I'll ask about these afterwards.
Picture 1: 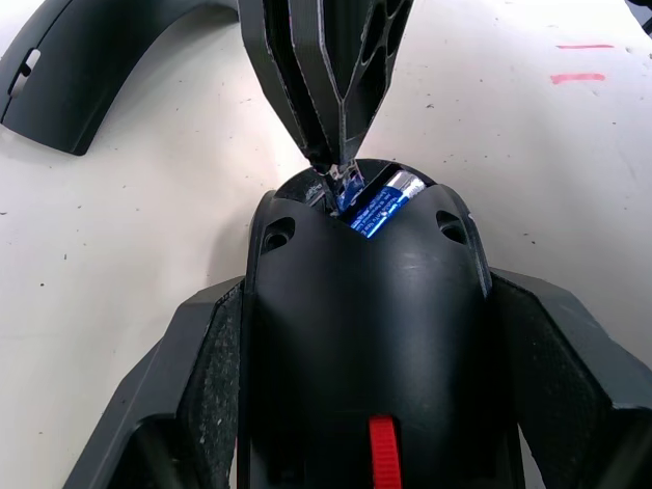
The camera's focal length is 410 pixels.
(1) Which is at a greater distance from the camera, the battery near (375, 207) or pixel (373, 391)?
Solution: the battery near (375, 207)
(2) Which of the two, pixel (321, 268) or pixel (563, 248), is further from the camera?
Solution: pixel (563, 248)
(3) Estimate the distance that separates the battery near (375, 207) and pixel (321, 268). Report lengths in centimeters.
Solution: about 2.3 centimeters
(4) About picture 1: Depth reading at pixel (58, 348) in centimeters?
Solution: about 10.8 centimeters
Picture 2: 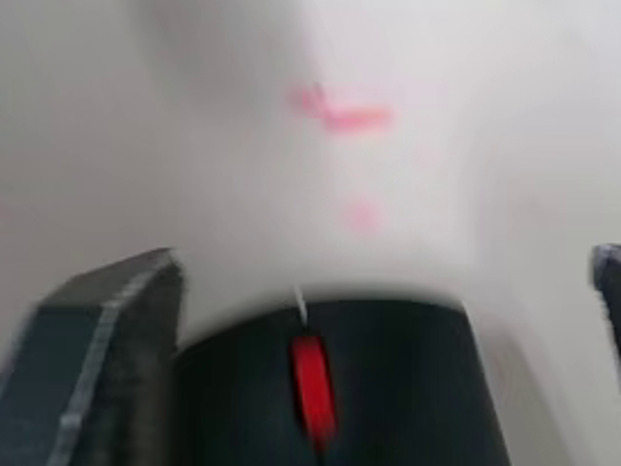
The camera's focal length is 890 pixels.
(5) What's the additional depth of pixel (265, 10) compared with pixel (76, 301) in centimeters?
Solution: about 12.0 centimeters
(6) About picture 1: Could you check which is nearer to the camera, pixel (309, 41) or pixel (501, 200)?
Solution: pixel (309, 41)
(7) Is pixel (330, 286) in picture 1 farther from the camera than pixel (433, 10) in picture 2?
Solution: no
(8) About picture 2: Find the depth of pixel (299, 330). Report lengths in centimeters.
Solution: about 14.2 centimeters
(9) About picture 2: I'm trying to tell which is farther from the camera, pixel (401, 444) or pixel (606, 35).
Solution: pixel (606, 35)
